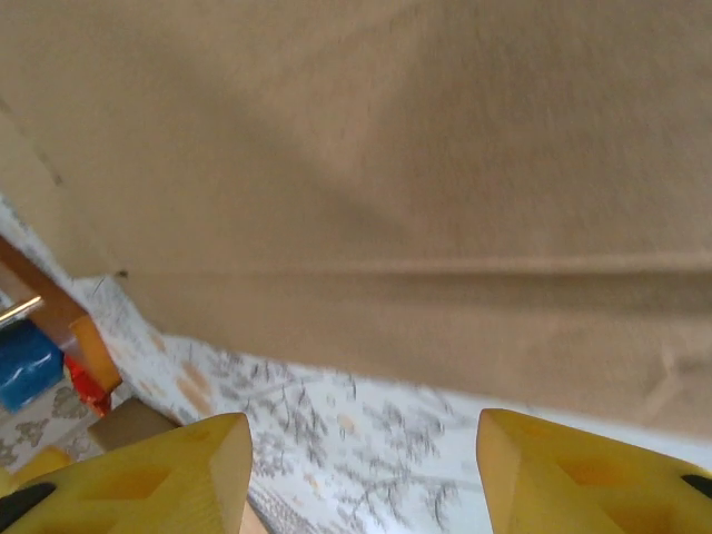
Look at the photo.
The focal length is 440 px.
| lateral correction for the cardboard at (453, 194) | right |
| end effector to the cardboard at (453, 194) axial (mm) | 20 |
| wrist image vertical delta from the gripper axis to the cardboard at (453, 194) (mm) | up 47 |
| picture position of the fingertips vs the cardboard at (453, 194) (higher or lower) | lower |
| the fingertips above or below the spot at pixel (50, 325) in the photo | below |
